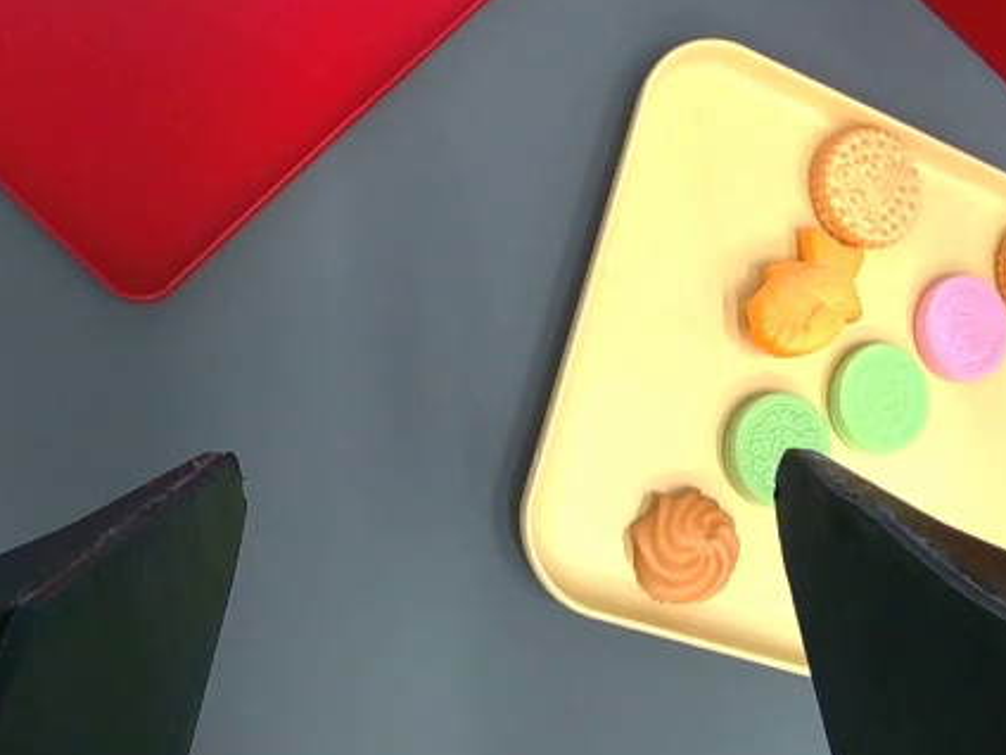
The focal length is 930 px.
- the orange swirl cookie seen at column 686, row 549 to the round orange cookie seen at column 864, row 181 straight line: 0.163 meters.
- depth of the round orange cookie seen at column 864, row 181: 0.367 meters.
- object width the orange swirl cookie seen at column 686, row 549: 0.039 meters.
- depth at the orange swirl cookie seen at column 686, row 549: 0.332 meters.
